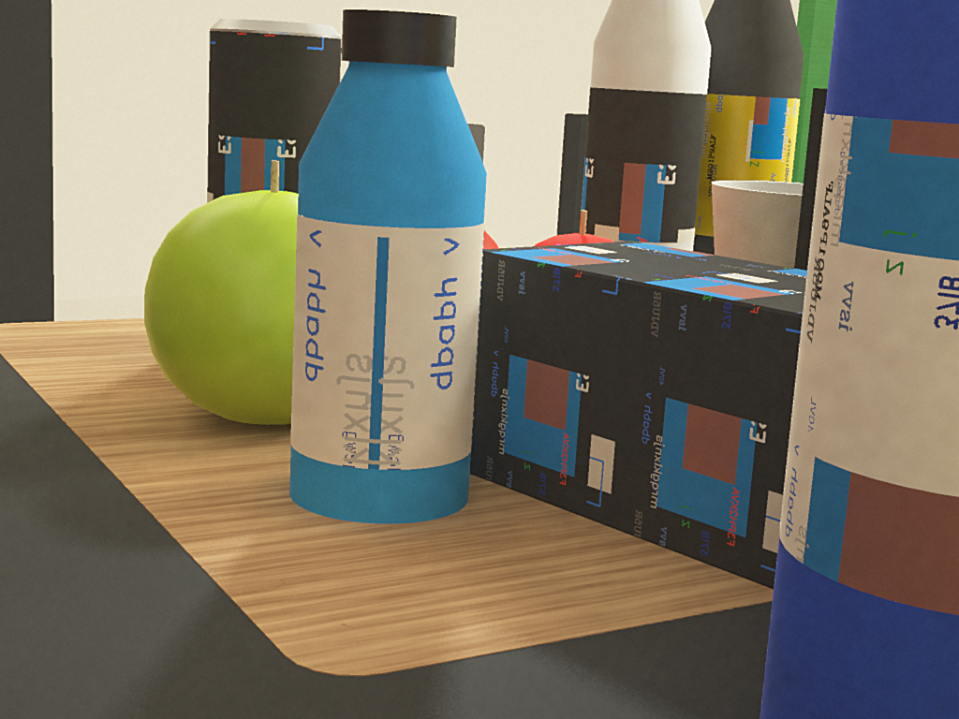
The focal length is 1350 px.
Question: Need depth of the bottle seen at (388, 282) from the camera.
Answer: About 14 inches

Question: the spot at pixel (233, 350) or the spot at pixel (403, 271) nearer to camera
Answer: The spot at pixel (403, 271)

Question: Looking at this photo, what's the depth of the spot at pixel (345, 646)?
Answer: About 11 inches

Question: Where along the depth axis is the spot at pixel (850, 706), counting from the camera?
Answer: About 9 inches

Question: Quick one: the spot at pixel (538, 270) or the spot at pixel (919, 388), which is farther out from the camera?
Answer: The spot at pixel (538, 270)

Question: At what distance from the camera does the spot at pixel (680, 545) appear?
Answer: About 14 inches

